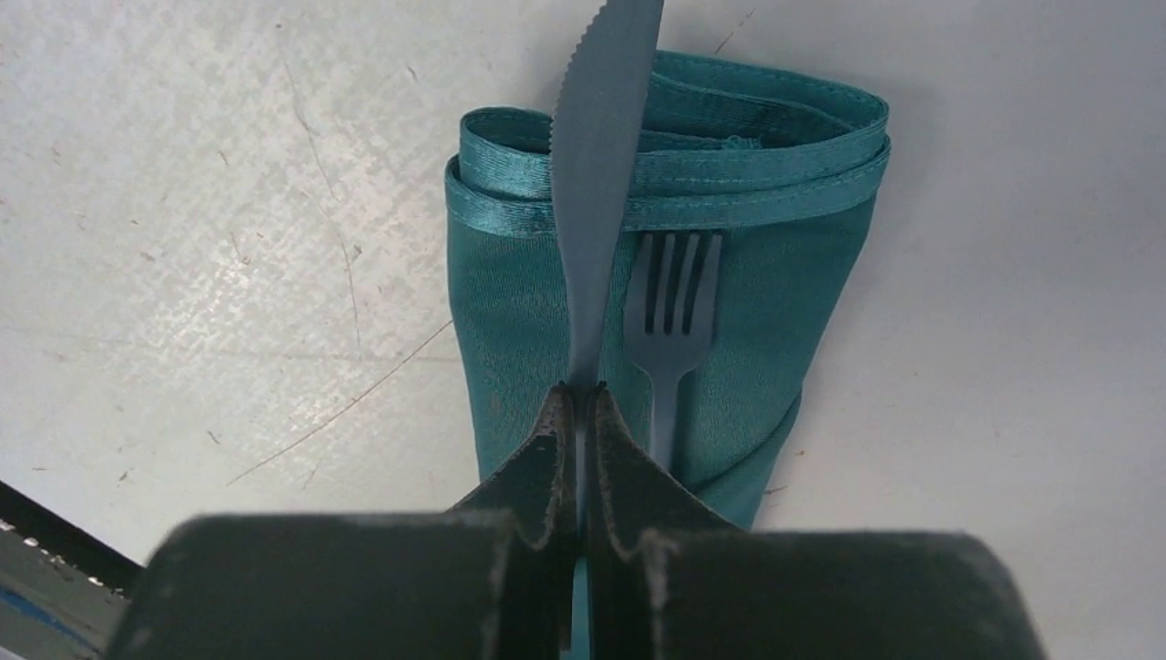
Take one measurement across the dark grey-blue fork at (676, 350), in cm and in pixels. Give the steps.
True size: about 2.1 cm
Edges: (624, 345), (707, 353)
Size in pixels = sqrt((707 - 624)^2 + (353 - 345)^2) = 83 px
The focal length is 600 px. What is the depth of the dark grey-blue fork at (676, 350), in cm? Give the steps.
Depth = focal length * true size / size in pixels = 600 * 2.1 / 83 = 15.2 cm
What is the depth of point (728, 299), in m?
0.145
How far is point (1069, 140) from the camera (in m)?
0.130
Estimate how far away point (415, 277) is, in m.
0.172
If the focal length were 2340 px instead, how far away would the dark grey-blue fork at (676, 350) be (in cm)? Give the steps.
Depth = focal length * true size / size in pixels = 2340 * 2.1 / 83 = 59.2 cm
